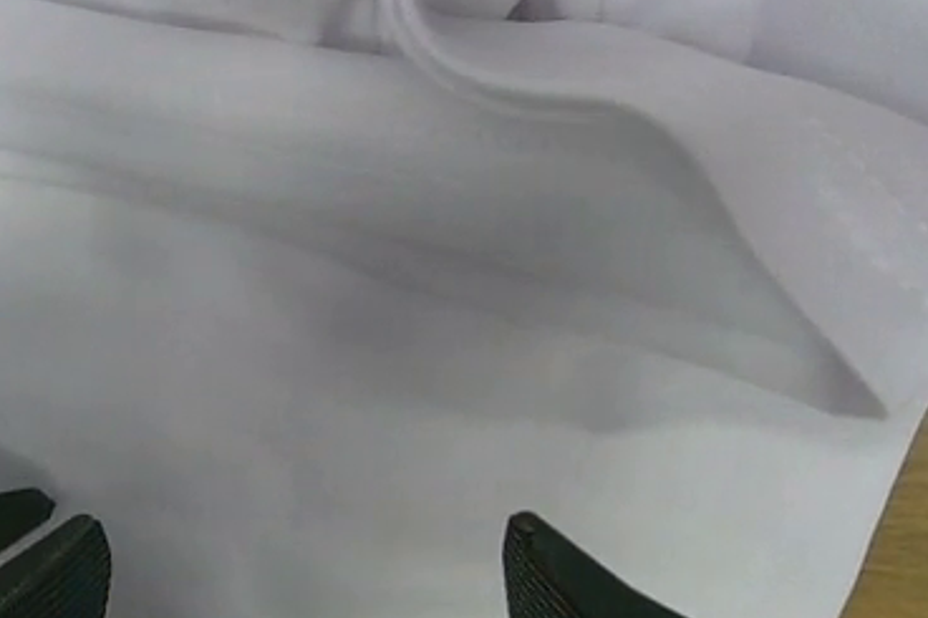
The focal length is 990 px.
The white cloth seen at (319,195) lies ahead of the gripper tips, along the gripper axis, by 5.6 centimeters.
